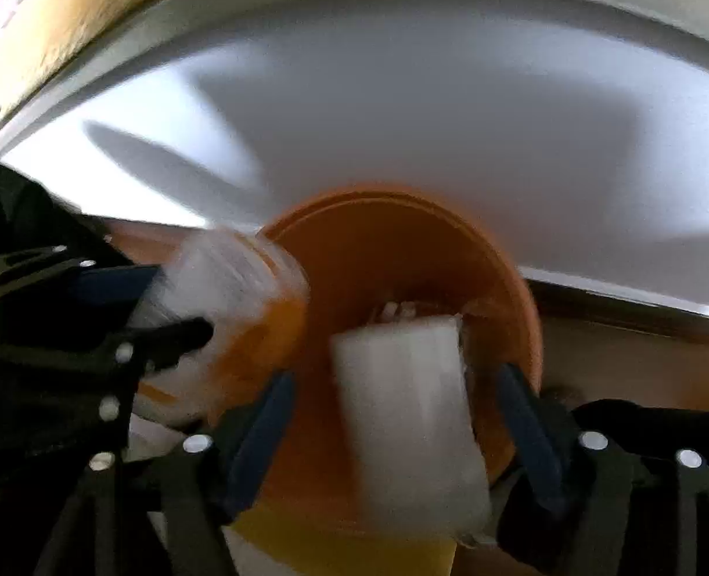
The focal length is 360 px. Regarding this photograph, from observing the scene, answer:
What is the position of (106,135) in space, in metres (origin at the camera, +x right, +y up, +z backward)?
(-0.249, 0.146, -0.265)

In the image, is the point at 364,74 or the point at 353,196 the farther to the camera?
the point at 353,196

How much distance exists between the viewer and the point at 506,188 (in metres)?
0.213

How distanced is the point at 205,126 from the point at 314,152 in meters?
0.087

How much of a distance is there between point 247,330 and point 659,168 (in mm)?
224

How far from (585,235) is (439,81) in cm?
18.0

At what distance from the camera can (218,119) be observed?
218 millimetres

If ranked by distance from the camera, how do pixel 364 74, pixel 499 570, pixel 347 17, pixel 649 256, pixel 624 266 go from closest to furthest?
pixel 347 17 < pixel 364 74 < pixel 649 256 < pixel 624 266 < pixel 499 570

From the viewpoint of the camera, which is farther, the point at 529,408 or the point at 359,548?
the point at 359,548

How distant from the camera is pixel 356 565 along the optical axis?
215mm

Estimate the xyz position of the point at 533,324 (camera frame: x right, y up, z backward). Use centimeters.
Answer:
(10.1, -2.1, -18.3)

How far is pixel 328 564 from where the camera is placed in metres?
0.207

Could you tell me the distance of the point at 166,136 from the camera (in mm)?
256

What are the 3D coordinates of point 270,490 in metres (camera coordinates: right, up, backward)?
(-0.062, -0.139, -0.215)

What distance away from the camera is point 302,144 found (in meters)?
0.230

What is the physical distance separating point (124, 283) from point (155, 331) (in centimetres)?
6.0

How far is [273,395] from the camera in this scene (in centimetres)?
9.9

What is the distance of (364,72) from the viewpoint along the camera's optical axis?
0.145 meters

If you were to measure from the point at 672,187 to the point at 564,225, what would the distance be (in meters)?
0.099

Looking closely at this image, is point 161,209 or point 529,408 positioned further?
point 161,209

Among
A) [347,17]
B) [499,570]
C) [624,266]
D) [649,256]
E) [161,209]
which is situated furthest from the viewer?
[161,209]

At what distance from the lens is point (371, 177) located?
0.841 feet

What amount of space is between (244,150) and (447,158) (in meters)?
0.156
